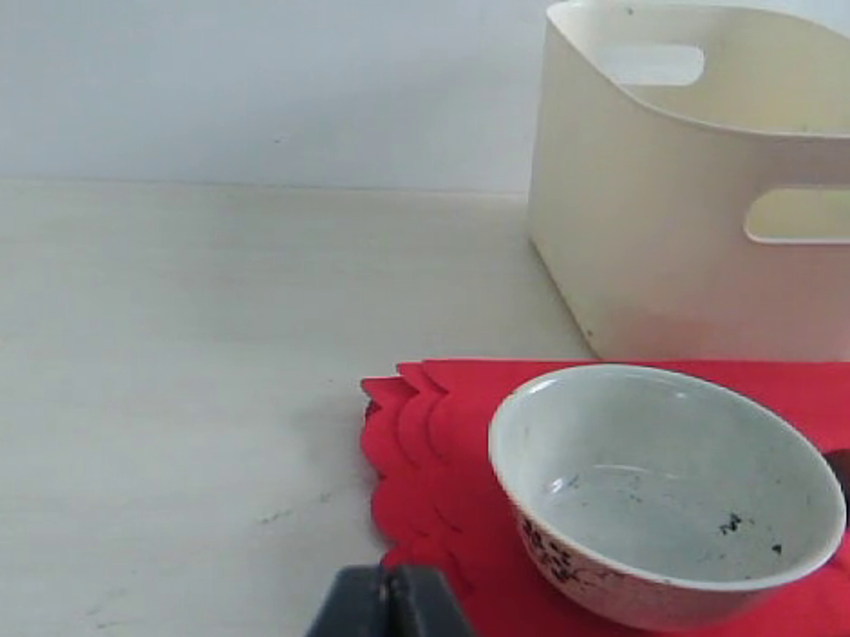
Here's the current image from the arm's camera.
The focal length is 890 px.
Does the claw lie to the right of the bowl at (662, 489) here? True or false? Answer: false
which way from the cream bin at (735, 254) is the gripper in the image, left or right? Answer: left
vertically in the picture, does the bowl at (662, 489) go down or up to reach the cream bin at (735, 254)? Answer: up
